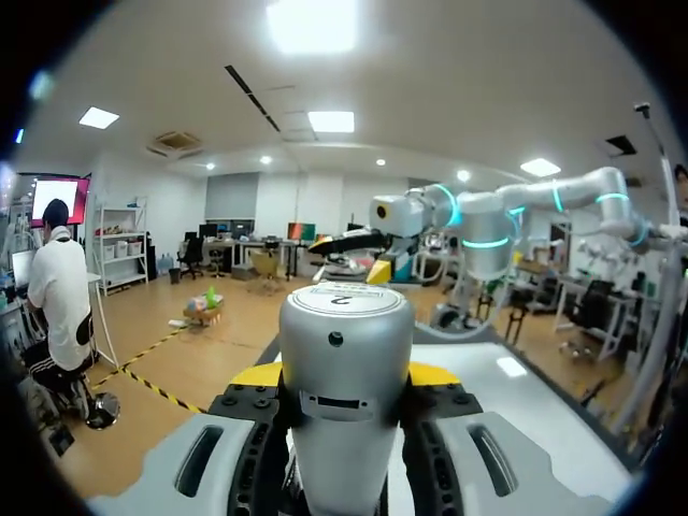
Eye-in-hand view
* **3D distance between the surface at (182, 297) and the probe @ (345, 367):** 3.79 m.
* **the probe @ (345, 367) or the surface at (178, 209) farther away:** The surface at (178, 209).
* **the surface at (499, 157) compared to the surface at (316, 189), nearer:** The surface at (499, 157).
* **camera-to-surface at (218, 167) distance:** 4.25 m.
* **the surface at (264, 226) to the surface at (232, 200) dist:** 1.11 m.
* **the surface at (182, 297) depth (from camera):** 2.81 m.
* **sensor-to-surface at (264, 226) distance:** 4.94 m.
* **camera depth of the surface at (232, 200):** 4.85 m.
